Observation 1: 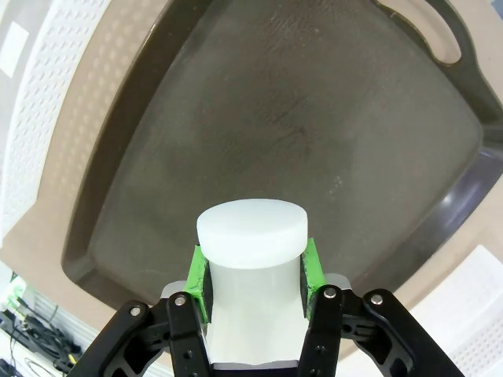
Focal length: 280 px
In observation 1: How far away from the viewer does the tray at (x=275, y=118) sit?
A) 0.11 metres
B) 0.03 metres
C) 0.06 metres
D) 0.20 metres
D)
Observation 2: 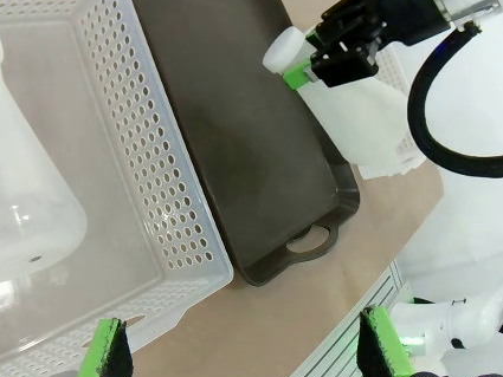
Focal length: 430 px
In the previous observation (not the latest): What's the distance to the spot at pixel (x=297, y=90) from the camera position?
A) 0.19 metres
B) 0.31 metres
A)
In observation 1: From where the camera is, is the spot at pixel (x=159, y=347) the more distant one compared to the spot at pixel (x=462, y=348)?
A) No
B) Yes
A)
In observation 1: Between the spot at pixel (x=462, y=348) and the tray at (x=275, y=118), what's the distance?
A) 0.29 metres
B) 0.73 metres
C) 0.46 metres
C)
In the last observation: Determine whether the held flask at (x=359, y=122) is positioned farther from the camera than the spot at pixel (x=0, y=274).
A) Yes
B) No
A)
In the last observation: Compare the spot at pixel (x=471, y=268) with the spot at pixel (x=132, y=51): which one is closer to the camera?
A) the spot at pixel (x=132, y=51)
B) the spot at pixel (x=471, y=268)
A)
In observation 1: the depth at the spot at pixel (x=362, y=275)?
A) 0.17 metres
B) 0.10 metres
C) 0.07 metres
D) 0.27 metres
D)
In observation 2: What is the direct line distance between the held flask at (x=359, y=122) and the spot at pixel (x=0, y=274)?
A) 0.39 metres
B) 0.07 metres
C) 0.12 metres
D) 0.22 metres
A)
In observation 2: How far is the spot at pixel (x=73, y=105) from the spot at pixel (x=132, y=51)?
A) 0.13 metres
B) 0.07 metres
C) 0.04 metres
B)
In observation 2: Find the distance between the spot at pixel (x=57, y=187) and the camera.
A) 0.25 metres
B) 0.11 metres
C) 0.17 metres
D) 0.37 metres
A)
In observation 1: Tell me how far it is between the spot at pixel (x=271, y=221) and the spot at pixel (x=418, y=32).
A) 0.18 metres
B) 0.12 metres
A)
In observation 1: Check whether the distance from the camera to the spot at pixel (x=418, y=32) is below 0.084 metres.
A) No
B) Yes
A)
